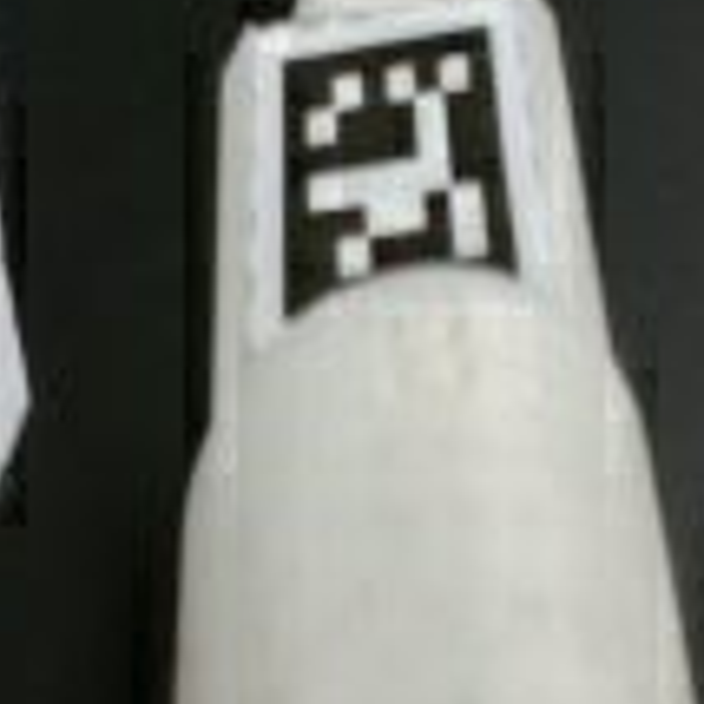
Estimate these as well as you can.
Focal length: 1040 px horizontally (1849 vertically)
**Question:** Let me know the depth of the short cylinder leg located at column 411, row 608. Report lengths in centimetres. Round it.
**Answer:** 7 centimetres.

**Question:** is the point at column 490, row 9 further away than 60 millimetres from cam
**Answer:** Yep.

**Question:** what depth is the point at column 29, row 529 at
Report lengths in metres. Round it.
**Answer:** 0.11 metres.

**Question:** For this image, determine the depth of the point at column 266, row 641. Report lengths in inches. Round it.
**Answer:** 3 inches.

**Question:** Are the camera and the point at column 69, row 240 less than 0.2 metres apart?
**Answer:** Yep.

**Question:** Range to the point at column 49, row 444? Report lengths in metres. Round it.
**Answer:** 0.12 metres.

